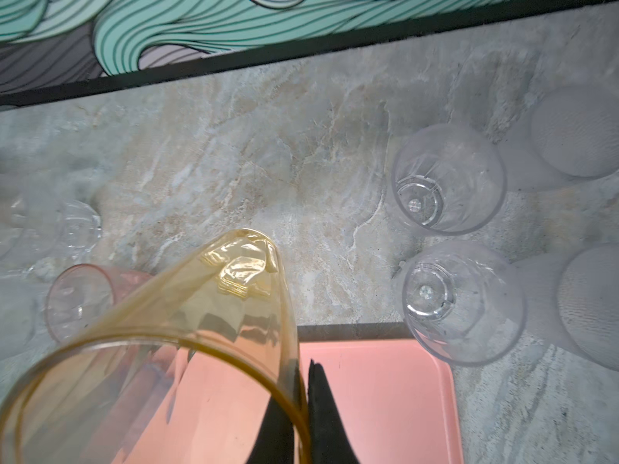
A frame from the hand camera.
Given the spot at pixel (544, 448) and the spot at pixel (557, 316), return the one farther from the camera.
Answer: The spot at pixel (544, 448) is the farther one.
Given the spot at pixel (377, 278) and the spot at pixel (323, 31), return the one farther from the camera.
Answer: The spot at pixel (323, 31) is the farther one.
Given the spot at pixel (561, 227) and the spot at pixel (283, 31), return the one farther from the camera.
Answer: The spot at pixel (283, 31) is the farther one.
